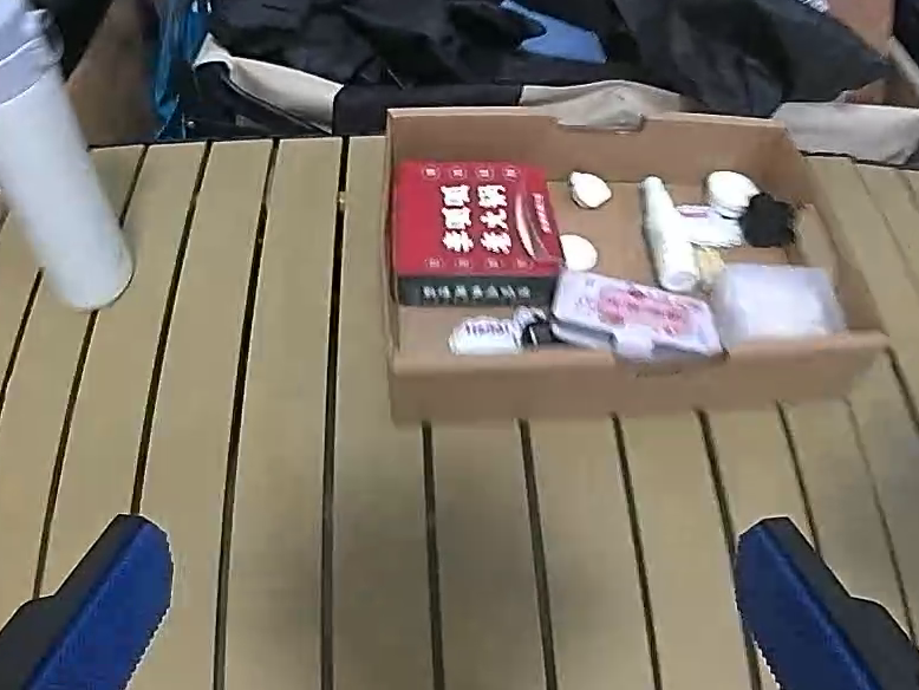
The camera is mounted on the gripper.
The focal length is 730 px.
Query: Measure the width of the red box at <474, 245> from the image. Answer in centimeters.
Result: roughly 11.2 cm
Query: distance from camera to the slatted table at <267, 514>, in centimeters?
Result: roughly 39.5 cm
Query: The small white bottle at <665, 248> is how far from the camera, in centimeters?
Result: roughly 48.9 cm
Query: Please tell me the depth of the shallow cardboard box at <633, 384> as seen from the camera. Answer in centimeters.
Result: roughly 40.9 cm
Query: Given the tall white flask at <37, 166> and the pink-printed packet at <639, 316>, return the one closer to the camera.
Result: the tall white flask
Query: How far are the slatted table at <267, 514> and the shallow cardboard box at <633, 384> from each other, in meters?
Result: roughly 0.222 m
